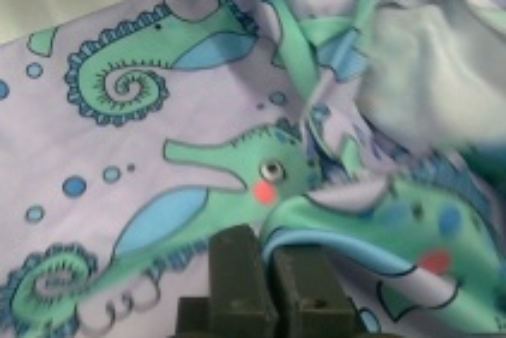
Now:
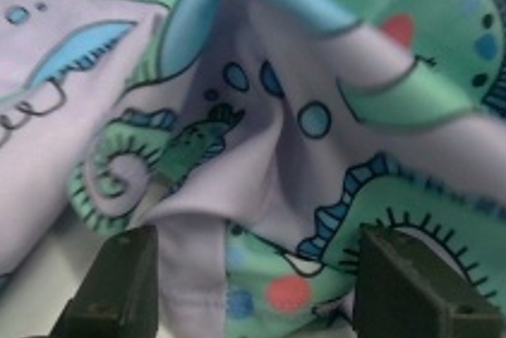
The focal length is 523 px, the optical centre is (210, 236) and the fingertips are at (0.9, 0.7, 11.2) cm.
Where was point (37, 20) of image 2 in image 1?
[127, 180]
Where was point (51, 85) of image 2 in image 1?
[149, 280]
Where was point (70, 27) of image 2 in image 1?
[156, 189]
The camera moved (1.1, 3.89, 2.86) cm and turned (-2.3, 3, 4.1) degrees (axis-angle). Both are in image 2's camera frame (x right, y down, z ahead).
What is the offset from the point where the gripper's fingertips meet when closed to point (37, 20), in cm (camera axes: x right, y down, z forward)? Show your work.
Same point in image 1: (127, 180)
Lens distortion: small
With the camera's turn undone = (127, 180) rotated by (2.3, -3, -4.1) degrees = (94, 165)
Parallax in y = 165 - 20 = 145 px
Pixels from centre = 165 - 236 = -71 px
Depth = (focal length * move down - pixels from centre * move ahead) / parallax = (523 * 3.89 - (-71) * 2.86) / 145 = (2034.47 - (-203.06)) / 145 = 2237.53 / 145 = 15.4 cm
Right of the camera = (x - centre x) * depth / focal length = (37 - 210) * 15.4 / 523 = -5.1 cm
Down from the camera = (y - centre y) * depth / focal length = (20 - 236) * 15.4 / 523 = -6.4 cm
From the fingertips = (right, down, depth) - fingertips = (-5.1, -6.4, 15.4) - (0.9, 0.7, 11.2) = (-6.0, -7.1, 4.2) cm
If I closed now, would that point be between the fingertips? no
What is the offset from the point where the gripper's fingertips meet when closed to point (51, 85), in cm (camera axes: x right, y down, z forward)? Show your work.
Same point in image 1: (149, 280)
Lens distortion: small
With the camera's turn undone = (149, 280) rotated by (2.3, -3, -4.1) degrees = (124, 264)
Parallax in y = 264 - 85 = 179 px
Pixels from centre = 264 - 236 = 28 px
Depth = (focal length * move down - pixels from centre * move ahead) / parallax = (523 * 3.89 - 28 * 2.86) / 179 = (2034.47 - 80.08) / 179 = 1954.39 / 179 = 10.9 cm
Right of the camera = (x - centre x) * depth / focal length = (51 - 210) * 10.9 / 523 = -3.3 cm
Down from the camera = (y - centre y) * depth / focal length = (85 - 236) * 10.9 / 523 = -3.1 cm
From the fingertips = (right, down, depth) - fingertips = (-3.3, -3.1, 10.9) - (0.9, 0.7, 11.2) = (-4.2, -3.8, -0.3) cm
If I closed now, would that point be between the fingertips? no
